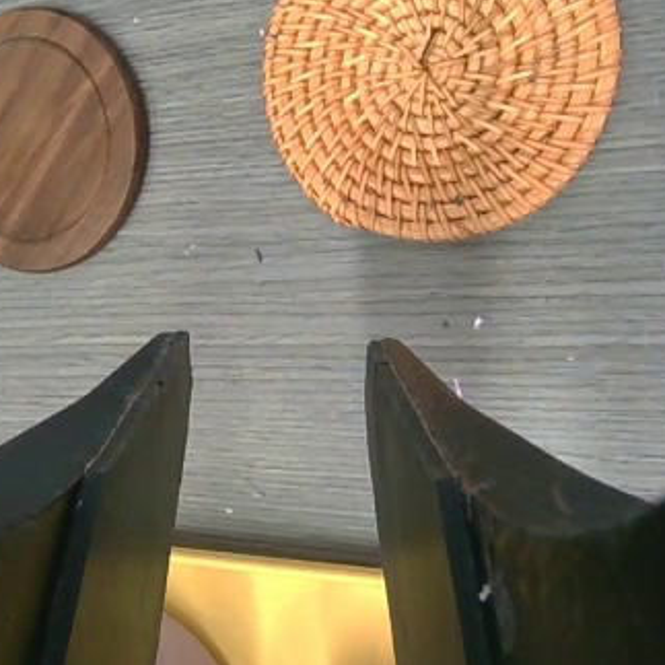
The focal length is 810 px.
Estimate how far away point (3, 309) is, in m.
0.293
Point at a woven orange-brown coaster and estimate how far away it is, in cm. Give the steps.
Position in the image: (443, 40)
Opposite edges: (266, 61), (618, 61)
Apparent size = 618 - 266 = 352 px
Actual size ≈ 9.7 cm
Distance from the camera = focal length × actual size / apparent size = 810 × 9.7 / 352 = 22.3 cm
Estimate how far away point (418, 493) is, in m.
0.086
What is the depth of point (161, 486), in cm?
11.5
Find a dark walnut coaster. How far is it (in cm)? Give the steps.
Position in the image: (40, 124)
Opposite edges: (39, 11), (39, 270)
Apparent size = 270 - 11 = 259 px
Actual size ≈ 8.7 cm
Distance from the camera = focal length × actual size / apparent size = 810 × 8.7 / 259 = 27.2 cm
